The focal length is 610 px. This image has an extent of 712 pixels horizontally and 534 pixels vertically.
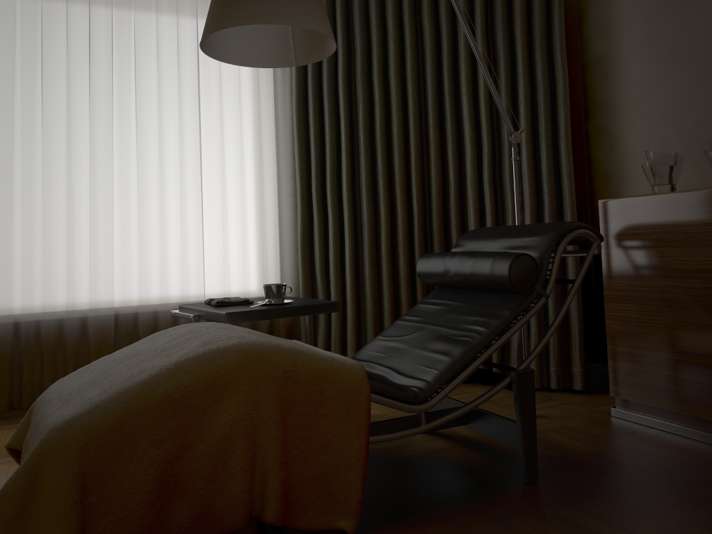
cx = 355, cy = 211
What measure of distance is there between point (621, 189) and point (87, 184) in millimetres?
2658

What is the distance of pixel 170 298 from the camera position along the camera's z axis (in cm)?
324

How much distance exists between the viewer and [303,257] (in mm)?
3458

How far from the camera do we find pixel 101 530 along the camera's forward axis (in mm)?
1352

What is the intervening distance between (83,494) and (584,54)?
296 cm

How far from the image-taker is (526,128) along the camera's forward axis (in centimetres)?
308

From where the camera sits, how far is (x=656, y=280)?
2.33 m

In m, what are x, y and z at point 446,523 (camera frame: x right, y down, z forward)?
(0.24, 0.83, 1.63)

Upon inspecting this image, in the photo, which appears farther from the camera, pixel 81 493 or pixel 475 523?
pixel 475 523

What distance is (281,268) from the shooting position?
11.4 ft

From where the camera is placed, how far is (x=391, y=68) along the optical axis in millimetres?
3331

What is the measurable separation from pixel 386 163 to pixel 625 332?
4.80 ft

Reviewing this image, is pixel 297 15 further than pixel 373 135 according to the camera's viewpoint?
No

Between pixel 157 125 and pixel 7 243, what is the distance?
0.92 metres

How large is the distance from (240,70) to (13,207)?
4.47 feet

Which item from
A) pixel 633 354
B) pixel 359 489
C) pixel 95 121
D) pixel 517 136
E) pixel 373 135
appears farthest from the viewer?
pixel 373 135

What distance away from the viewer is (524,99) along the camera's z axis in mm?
3094

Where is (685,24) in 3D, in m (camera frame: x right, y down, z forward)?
(1.44, -0.82, 2.69)

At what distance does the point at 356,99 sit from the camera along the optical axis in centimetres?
341

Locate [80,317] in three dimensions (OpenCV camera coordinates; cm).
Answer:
(-137, 52, 305)

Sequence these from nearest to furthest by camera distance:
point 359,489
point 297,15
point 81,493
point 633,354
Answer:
point 81,493 → point 359,489 → point 297,15 → point 633,354

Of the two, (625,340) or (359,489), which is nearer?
(359,489)

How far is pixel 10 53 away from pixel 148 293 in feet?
4.40
